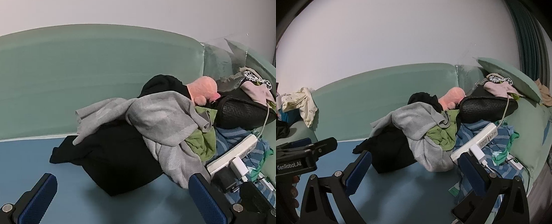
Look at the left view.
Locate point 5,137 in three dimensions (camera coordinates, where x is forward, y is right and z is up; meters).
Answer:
(0.427, -0.506, -0.083)

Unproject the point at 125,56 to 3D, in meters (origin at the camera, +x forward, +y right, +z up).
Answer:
(0.532, -0.043, 0.203)

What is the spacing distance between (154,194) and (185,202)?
90 millimetres

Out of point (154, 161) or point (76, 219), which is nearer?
point (76, 219)

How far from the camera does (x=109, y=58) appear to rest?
512mm

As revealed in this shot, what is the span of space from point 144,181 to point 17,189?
0.36 metres

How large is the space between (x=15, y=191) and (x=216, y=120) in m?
0.65

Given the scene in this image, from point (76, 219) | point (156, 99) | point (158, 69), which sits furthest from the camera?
point (158, 69)

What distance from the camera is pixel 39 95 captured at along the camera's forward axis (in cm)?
44.6

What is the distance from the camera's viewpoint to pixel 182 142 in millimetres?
395

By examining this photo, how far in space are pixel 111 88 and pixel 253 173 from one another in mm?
605

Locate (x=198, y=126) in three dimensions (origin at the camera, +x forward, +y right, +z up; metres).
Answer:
(0.398, 0.163, -0.035)

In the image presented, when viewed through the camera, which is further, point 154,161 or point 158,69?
point 158,69

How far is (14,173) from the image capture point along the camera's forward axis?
12.50 inches

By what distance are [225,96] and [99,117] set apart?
415mm

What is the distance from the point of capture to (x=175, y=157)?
38.4cm

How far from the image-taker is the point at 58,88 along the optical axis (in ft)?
1.54

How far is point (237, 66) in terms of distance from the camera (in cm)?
76.3

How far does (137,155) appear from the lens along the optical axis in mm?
427

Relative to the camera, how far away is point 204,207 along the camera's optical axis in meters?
0.08

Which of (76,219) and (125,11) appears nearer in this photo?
(76,219)

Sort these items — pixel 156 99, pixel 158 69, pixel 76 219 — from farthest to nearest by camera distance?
pixel 158 69, pixel 156 99, pixel 76 219

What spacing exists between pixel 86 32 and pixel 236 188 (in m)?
0.67
